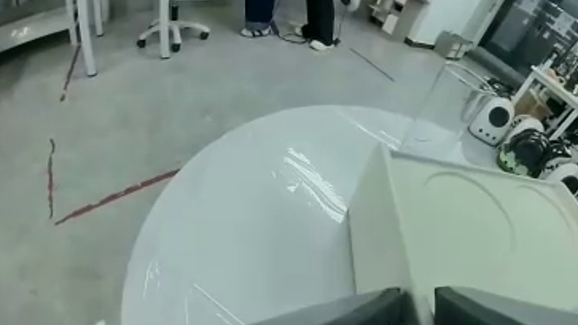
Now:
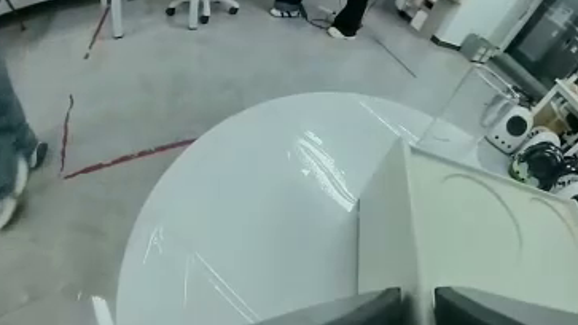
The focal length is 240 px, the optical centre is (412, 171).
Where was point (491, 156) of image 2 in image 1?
[477, 150]
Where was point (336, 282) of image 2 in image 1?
[334, 290]
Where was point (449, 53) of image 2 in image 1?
[424, 53]
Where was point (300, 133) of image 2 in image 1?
[283, 150]
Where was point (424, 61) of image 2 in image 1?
[400, 64]
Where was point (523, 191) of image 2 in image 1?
[510, 181]
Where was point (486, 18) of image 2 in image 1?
[456, 14]
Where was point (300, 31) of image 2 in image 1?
[273, 48]
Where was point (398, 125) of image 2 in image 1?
[379, 130]
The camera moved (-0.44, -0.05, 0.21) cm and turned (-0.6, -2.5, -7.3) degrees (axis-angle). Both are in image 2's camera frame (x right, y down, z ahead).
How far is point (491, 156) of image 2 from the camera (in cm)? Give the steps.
In image 1: (477, 150)
Lens distortion: small
Without the rotation = (477, 150) rotated by (0.6, 2.5, 7.3) degrees = (491, 156)
Disparity in x = 491 - 491 = 0 px, too small to triangulate
Estimated depth ≈ 192.8 cm
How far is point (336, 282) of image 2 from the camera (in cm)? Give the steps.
In image 1: (334, 290)
Lens distortion: too large to triangulate
Estimated depth ≈ 17.6 cm
